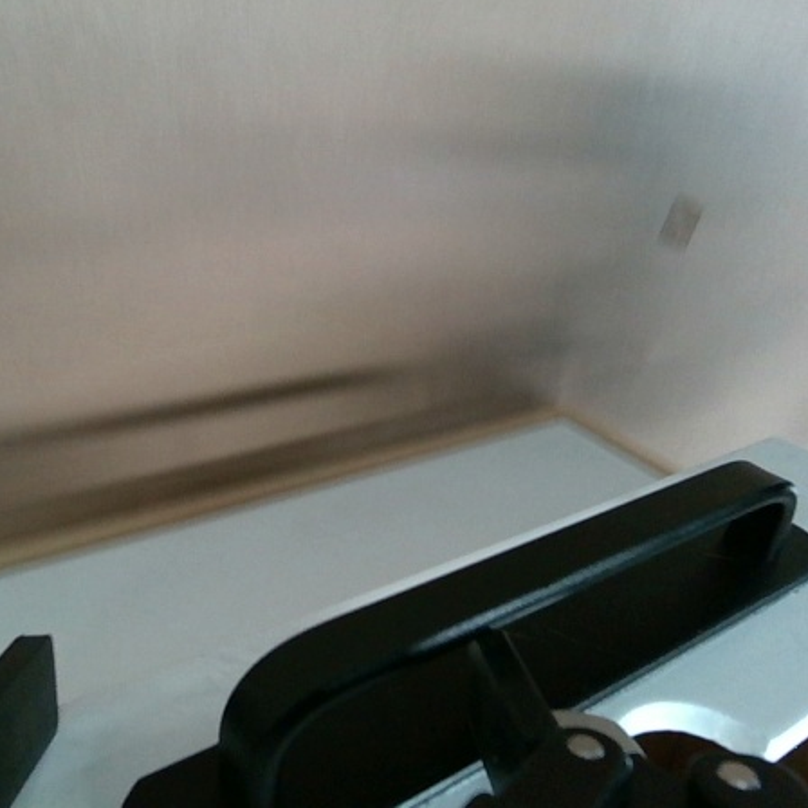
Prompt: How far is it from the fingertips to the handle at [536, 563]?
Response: 65 millimeters

